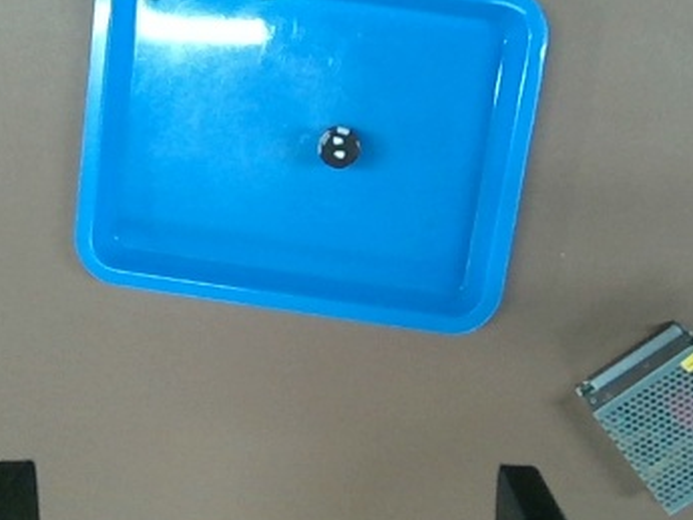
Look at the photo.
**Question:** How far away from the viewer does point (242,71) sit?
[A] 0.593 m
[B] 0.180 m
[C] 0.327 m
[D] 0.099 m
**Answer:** [A]

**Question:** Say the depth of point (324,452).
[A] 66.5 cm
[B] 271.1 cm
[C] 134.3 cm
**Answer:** [A]

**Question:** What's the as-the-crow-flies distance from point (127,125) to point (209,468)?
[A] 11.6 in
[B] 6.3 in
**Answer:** [A]

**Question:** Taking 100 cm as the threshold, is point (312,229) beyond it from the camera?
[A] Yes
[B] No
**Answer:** [B]

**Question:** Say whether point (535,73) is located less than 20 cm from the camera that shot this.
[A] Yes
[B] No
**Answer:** [B]

